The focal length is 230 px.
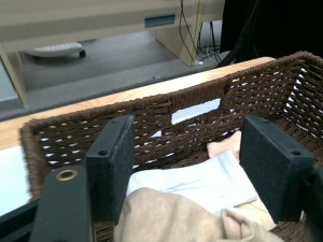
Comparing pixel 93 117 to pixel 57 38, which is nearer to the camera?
pixel 93 117

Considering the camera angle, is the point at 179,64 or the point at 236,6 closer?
the point at 236,6

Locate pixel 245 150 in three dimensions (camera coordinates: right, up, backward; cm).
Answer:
(3.6, -1.2, -9.8)

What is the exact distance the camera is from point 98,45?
2.044 m

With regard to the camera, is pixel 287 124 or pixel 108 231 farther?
pixel 287 124

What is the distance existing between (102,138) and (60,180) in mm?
22

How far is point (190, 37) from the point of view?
167.8 cm

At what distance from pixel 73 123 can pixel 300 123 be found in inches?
13.45

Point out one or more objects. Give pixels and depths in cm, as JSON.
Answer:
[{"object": "beige cloth", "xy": [171, 216], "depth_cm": 21.7}]

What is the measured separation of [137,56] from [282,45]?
1067 mm

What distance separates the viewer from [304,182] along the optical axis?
7.0 cm

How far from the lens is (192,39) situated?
169.0 cm

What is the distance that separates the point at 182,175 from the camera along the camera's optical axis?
297 millimetres

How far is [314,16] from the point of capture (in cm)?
123.3

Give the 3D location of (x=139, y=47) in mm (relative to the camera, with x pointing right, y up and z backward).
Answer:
(-192, 638, -2031)

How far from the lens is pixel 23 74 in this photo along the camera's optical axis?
1.647 m

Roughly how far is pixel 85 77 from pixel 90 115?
152.3cm

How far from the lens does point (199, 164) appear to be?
12.26 inches
